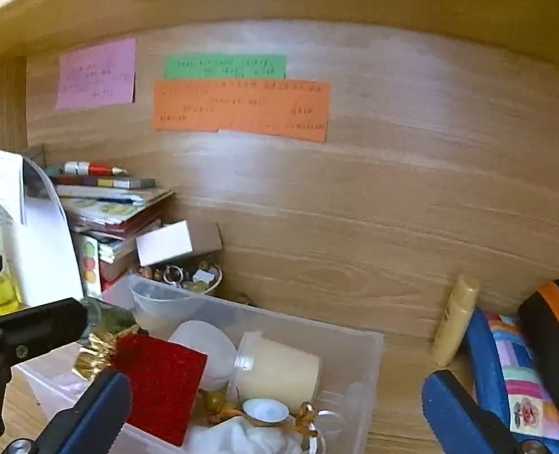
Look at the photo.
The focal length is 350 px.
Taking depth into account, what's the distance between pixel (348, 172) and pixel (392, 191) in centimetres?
5.0

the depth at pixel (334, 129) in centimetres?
35.1

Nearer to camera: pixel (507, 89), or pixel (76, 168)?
pixel (507, 89)

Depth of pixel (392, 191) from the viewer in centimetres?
35.4

